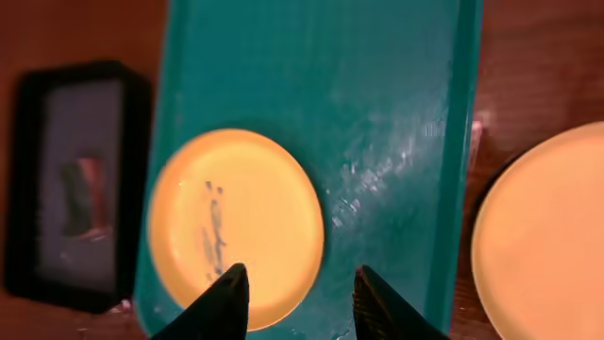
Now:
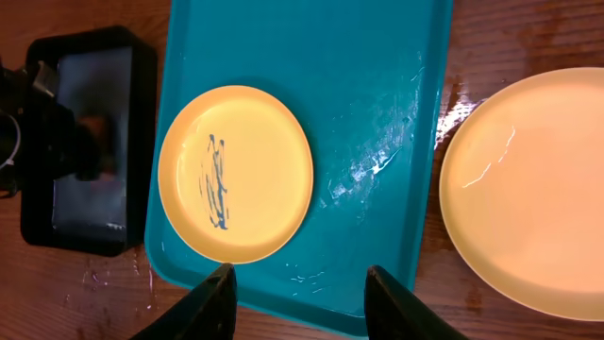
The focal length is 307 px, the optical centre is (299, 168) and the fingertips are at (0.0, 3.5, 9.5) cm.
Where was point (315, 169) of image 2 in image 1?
[325, 222]
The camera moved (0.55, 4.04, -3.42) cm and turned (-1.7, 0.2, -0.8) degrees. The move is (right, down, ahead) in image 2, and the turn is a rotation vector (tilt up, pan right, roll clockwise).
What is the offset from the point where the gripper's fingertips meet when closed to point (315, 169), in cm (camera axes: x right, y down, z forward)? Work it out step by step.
Match in image 1: (325, 222)
Lens distortion: small
Without the rotation = (325, 222) rotated by (1.7, -0.2, 0.8) degrees = (323, 213)
Parallax in y = 213 - 169 = 44 px
Pixels from centre = 213 - 168 = 45 px
Depth = (focal length * move down - pixels from centre * move ahead) / parallax = (307 * 4.04 - 45 * (-3.42)) / 44 = (1240.28 - (-153.9)) / 44 = 1394.18 / 44 = 31.7 cm
Right of the camera = (x - centre x) * depth / focal length = (315 - 299) * 31.7 / 307 = 1.7 cm
Down from the camera = (y - centre y) * depth / focal length = (169 - 168) * 31.7 / 307 = 0.1 cm
From the fingertips = (right, down, depth) - fingertips = (1.7, 0.1, 31.7) - (0.0, 3.5, 9.5) = (1.7, -3.4, 22.2) cm
Between the fingers? no
